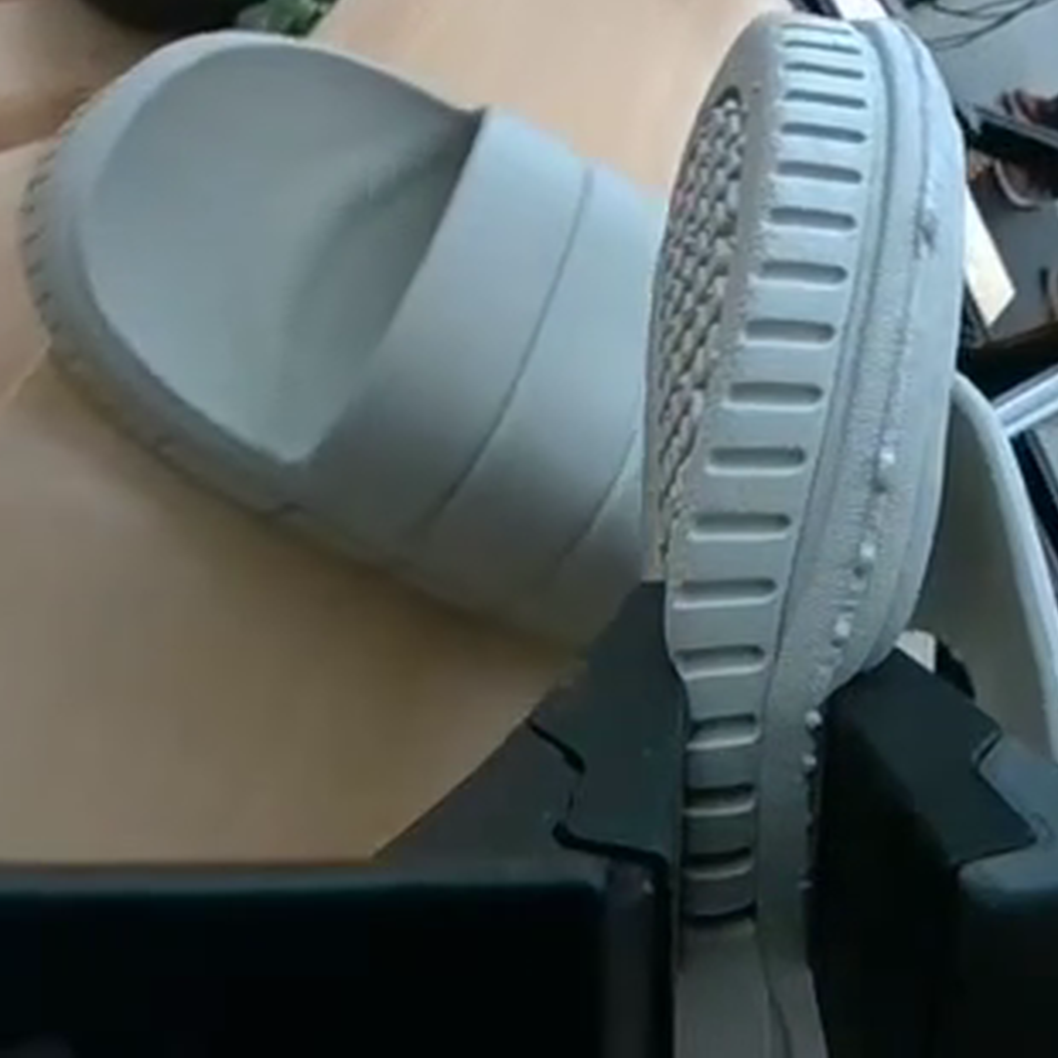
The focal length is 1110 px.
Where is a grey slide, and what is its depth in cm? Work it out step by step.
Location: (342, 267)
Endpoints: (272, 516), (457, 109)
Apparent span = sqrt((457 - 272)**2 + (516 - 109)**2) = 447 px
True span ~ 8.9 cm
Distance = focal length * true span / apparent span = 1110 * 8.9 / 447 = 22.1 cm
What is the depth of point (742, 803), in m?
0.08
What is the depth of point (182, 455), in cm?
19.1
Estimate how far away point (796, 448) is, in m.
0.09
